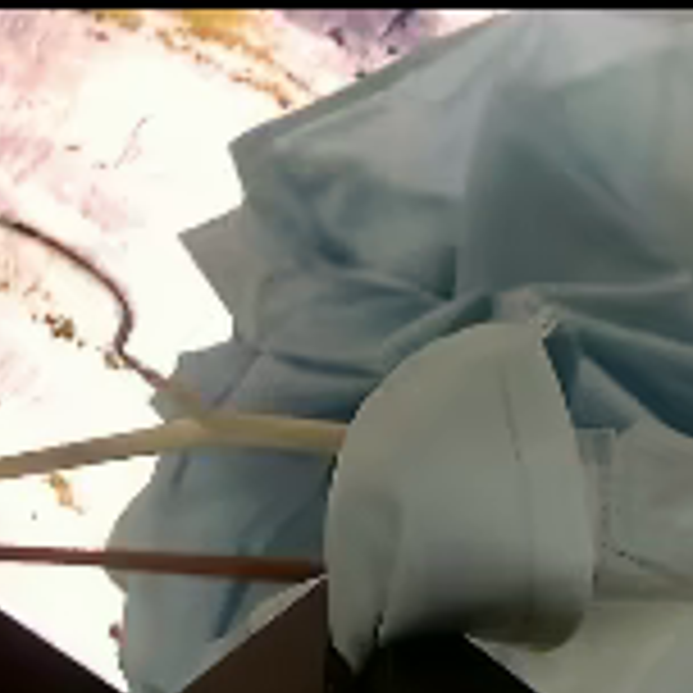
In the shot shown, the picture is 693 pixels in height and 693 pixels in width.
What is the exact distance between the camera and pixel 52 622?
18.67 inches

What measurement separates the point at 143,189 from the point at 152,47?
0.246 feet

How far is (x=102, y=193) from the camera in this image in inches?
20.46

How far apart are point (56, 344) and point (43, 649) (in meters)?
0.146

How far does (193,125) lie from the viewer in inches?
20.76

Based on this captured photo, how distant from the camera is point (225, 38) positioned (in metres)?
0.539

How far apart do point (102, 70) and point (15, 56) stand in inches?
1.80

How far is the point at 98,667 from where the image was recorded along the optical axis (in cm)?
46.9

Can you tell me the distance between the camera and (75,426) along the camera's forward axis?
19.38 inches

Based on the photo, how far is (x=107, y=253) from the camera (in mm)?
512

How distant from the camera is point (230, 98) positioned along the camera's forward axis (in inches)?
20.88

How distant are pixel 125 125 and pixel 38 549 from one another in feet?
0.701

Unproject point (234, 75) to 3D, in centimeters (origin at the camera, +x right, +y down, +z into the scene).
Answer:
(-5.6, -13.4, 53.4)

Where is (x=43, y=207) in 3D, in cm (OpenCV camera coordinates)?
(-15.0, -6.9, 51.9)

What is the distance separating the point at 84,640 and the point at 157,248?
7.53 inches

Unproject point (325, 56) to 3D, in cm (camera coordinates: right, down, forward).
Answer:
(-1.1, -14.3, 53.5)

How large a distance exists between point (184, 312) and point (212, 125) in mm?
96

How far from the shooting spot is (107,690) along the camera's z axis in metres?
0.467
